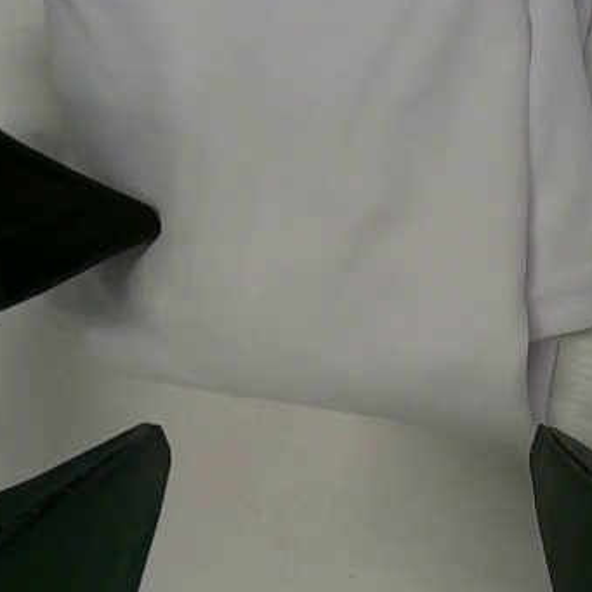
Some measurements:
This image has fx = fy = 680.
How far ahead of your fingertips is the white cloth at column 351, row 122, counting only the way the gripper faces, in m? 0.155 m
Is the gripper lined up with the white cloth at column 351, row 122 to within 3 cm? yes
